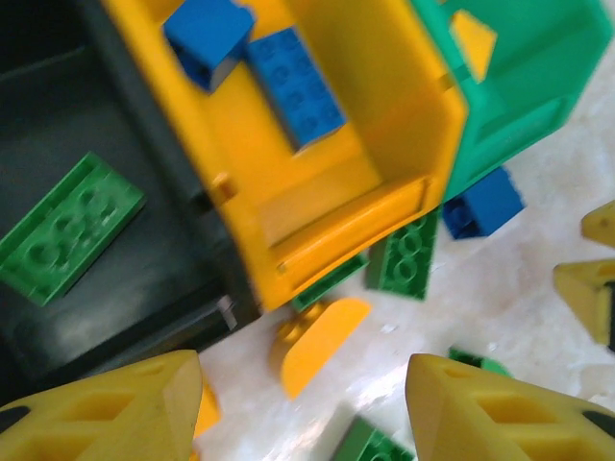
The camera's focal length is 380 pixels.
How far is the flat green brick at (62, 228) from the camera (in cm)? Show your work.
Real size ≈ 3.5 cm
Edge pixels: (36, 205), (96, 258)
Size in the image = sqrt((96 - 36)^2 + (258 - 205)^2) = 80 px
Depth = focal length * real size / size in the image = 380 * 3.5 / 80 = 16.6 cm
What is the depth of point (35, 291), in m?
0.17
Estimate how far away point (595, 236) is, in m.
0.22
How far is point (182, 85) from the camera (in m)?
0.14
